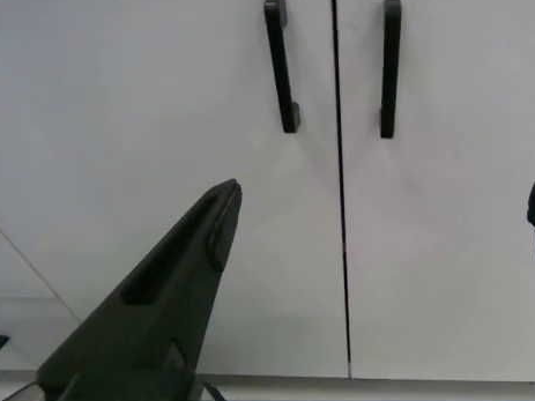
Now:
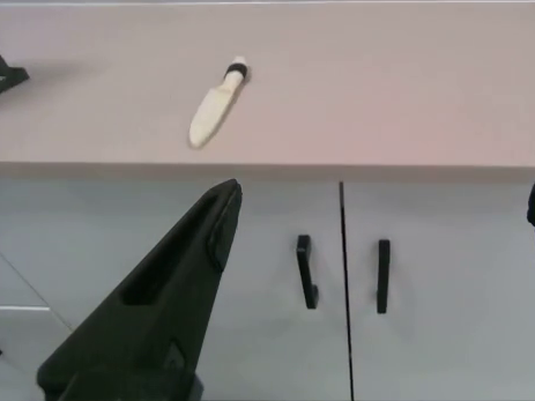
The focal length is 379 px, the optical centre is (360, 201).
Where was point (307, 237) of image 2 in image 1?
out of view
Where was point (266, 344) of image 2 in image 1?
hidden
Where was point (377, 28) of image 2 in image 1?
out of view
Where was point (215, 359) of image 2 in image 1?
hidden
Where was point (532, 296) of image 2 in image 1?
out of view
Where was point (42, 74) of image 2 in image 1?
out of view
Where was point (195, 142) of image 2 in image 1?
out of view
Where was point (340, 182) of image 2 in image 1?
out of view
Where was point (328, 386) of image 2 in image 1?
[319, 300]
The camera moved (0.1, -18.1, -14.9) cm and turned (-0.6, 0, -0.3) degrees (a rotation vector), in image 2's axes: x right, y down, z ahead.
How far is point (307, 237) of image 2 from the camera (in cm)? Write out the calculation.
In image 1: out of view, so can't triangulate
Depth by eye: about 35.4 cm
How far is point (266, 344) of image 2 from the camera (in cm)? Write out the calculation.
In image 1: hidden, so can't triangulate
Depth by eye: about 51.0 cm
